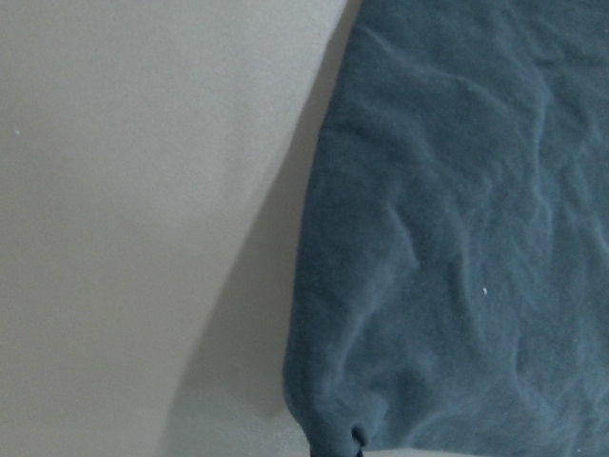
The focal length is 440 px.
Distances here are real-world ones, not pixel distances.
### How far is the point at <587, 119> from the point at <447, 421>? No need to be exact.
0.15 m.

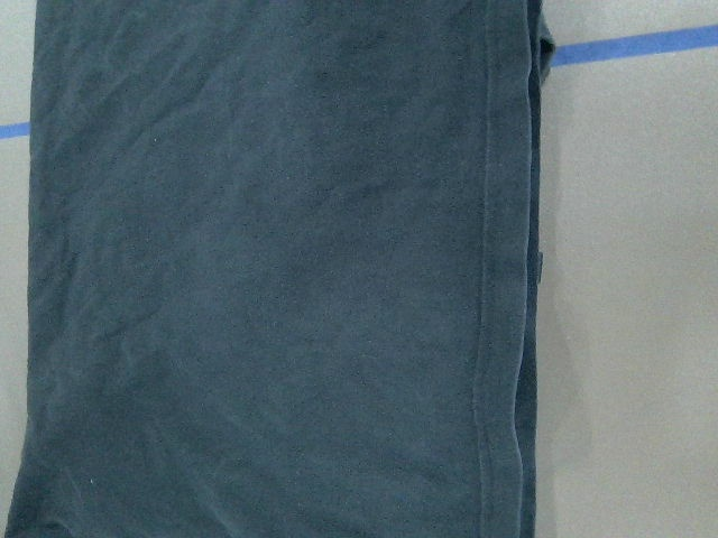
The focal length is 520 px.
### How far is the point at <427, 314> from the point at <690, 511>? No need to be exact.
0.15 m.

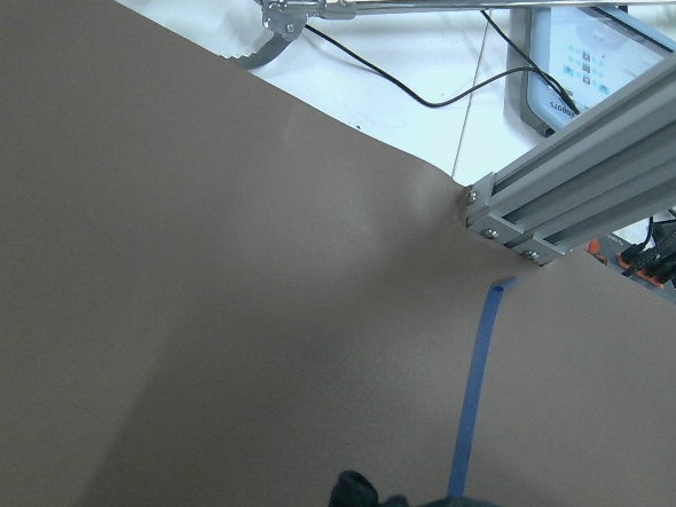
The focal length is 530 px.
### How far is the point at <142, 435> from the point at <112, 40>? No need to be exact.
0.21 m.

